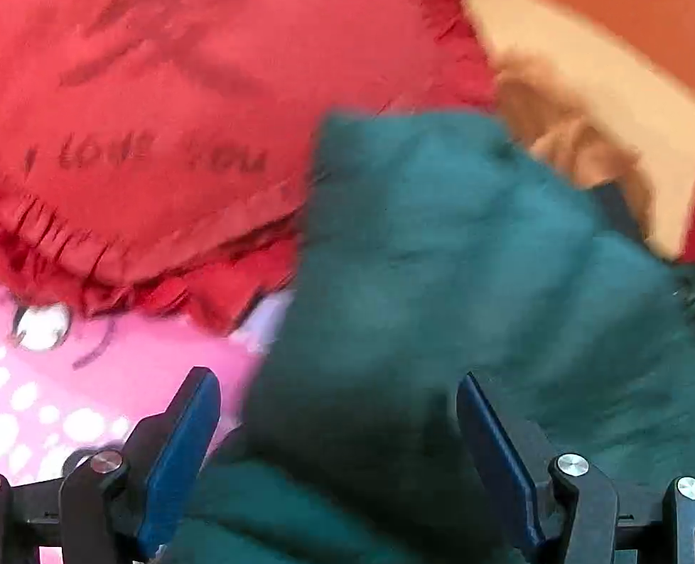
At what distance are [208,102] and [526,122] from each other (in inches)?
9.50

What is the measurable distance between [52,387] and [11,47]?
205mm

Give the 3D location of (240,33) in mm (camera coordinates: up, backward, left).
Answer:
(148, -224, 63)

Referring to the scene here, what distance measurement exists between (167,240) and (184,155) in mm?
45

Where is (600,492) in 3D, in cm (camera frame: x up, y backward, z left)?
(-3.9, -6.4, -4.7)

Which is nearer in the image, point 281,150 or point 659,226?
point 281,150

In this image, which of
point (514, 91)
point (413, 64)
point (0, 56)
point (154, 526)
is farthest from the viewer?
point (514, 91)

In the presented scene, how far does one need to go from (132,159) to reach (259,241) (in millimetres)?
85

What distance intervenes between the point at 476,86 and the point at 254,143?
0.633 ft

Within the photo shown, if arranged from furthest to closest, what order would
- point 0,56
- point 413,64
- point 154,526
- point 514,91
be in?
1. point 514,91
2. point 413,64
3. point 0,56
4. point 154,526

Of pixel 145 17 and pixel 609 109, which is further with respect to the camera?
pixel 609 109

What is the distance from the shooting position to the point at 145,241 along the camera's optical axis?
20.8 centimetres

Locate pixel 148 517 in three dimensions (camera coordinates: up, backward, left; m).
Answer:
(-0.042, -0.064, 0.035)

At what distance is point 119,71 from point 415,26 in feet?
0.692

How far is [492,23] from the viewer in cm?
31.4

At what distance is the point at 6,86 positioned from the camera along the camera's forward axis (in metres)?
0.178

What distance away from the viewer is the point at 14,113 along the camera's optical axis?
17.9 cm

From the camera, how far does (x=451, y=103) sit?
12.01 inches

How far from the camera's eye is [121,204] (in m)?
0.199

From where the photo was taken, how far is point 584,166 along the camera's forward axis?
0.308 meters

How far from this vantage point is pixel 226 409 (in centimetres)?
19.7

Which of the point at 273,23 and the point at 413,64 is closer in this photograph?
the point at 273,23

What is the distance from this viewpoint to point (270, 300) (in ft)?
0.808
